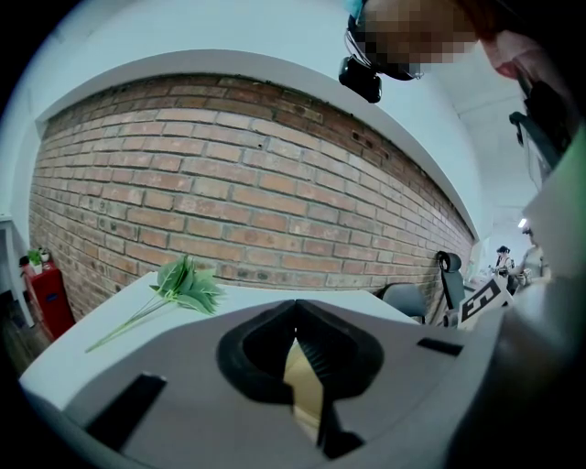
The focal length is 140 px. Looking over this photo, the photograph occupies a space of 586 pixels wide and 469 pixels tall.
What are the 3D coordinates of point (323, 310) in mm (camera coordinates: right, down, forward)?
(21, 53, 88)

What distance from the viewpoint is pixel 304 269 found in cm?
45.3

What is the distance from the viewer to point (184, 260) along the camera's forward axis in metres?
0.243

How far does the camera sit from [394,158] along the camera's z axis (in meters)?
0.527

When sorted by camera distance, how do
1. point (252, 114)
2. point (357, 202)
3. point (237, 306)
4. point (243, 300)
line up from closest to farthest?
1. point (237, 306)
2. point (243, 300)
3. point (252, 114)
4. point (357, 202)

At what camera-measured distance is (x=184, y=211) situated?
33.5 centimetres

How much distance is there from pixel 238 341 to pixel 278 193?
0.395m

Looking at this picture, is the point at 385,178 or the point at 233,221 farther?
the point at 385,178

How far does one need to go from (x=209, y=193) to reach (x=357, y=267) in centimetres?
57.8

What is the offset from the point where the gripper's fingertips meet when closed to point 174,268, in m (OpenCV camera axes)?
(-0.240, 0.015, 0.105)

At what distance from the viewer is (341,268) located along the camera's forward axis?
494mm

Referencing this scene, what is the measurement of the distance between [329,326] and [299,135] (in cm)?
50.5

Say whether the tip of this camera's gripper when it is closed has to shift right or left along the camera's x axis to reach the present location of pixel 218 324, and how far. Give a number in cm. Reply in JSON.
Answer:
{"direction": "left", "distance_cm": 5.1}

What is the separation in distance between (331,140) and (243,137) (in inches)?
11.96

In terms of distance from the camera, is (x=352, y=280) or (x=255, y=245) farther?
(x=352, y=280)

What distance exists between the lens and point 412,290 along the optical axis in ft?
1.899

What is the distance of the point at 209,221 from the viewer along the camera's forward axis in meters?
0.358

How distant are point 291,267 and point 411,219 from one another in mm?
674

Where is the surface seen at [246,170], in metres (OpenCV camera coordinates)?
(-0.138, -0.184, 0.373)

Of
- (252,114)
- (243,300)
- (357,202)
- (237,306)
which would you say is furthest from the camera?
(357,202)

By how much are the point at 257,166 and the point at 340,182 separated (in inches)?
11.13

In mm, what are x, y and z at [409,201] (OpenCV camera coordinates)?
(598, -169, 583)

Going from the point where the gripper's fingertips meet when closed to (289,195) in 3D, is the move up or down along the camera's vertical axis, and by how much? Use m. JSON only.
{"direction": "up", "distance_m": 0.171}

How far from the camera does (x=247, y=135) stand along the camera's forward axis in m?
0.359

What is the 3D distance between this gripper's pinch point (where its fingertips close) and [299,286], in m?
0.367

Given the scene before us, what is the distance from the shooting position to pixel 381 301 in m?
0.439

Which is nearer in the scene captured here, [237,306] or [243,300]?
[237,306]
